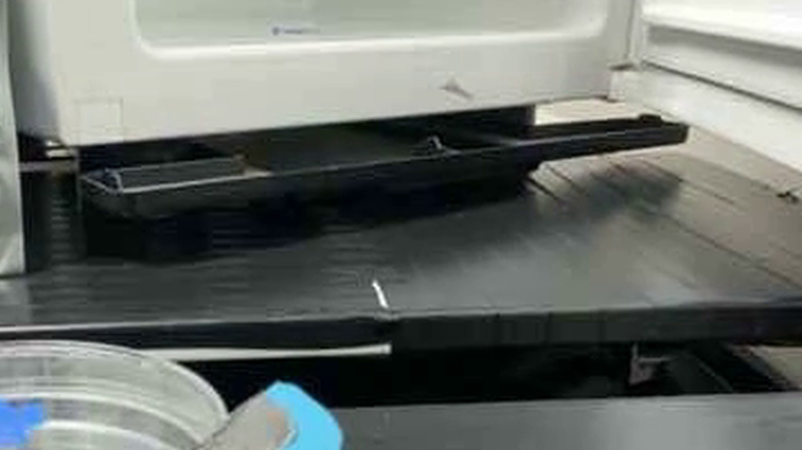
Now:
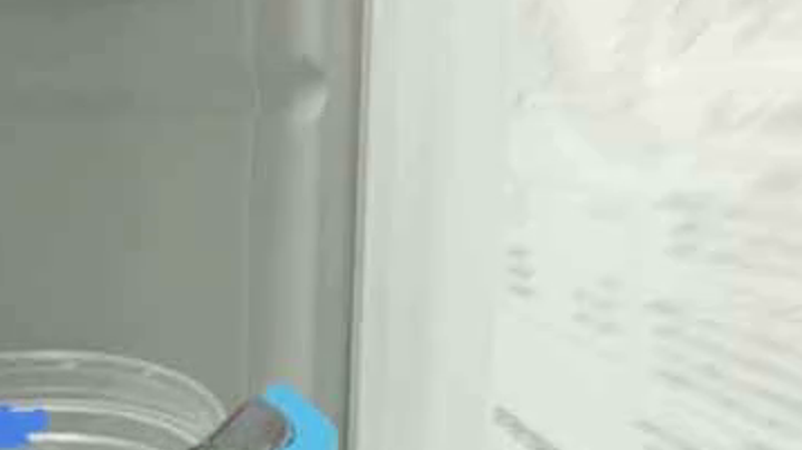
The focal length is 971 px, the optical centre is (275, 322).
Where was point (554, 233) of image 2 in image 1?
out of view
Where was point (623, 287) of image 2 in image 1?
out of view
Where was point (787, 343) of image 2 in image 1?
out of view
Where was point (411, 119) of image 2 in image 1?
out of view
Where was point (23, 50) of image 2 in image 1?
out of view
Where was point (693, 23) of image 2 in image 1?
out of view
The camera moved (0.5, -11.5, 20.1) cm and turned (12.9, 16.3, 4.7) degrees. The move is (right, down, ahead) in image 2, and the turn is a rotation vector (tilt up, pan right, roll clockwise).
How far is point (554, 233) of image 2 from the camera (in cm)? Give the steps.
Same point in image 1: out of view, so can't triangulate
Depth by eye ≈ 21.5 cm
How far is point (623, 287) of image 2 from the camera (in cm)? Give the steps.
Same point in image 1: out of view, so can't triangulate
Depth by eye ≈ 19.1 cm
